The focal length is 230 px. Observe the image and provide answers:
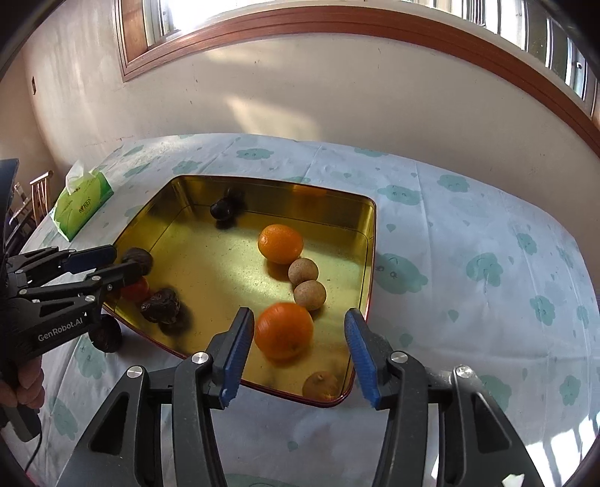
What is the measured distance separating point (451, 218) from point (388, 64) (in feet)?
1.073

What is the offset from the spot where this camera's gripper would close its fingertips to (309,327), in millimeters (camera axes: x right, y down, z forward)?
(6, 14, 24)

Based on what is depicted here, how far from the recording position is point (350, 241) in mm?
234

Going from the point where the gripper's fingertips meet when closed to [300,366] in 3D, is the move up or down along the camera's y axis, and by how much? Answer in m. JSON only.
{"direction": "down", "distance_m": 0.047}

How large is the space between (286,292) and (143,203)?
0.904 ft

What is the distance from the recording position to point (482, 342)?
0.496 ft

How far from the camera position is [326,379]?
151mm

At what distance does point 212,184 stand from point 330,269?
0.162 m

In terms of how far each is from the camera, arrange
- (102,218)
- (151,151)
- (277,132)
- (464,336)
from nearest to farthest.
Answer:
(464,336) < (102,218) < (151,151) < (277,132)

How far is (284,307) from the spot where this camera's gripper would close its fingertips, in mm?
25

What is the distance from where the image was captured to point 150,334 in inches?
6.72

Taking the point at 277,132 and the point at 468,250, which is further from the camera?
the point at 277,132

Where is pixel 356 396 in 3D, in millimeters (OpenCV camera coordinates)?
(42, 103, 141)

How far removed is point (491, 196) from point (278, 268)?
0.383m

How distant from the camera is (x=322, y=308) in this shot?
7.45 inches

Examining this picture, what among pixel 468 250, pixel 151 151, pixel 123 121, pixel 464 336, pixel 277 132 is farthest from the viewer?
pixel 123 121

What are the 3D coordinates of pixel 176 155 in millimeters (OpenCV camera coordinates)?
(-252, -205, 397)

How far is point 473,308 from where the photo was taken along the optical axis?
0.174 meters

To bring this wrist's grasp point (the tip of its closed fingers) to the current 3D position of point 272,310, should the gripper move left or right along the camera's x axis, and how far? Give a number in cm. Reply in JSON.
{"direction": "left", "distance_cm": 1.9}

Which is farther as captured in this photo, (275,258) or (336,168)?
(336,168)

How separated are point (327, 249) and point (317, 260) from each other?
0.058 ft

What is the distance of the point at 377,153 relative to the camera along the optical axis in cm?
36.0

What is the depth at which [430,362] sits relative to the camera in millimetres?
149

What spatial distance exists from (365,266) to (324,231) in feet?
0.192

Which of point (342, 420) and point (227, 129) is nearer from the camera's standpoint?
point (342, 420)

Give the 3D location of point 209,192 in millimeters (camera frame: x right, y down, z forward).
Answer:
(-106, -74, 253)

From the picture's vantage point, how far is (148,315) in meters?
0.158
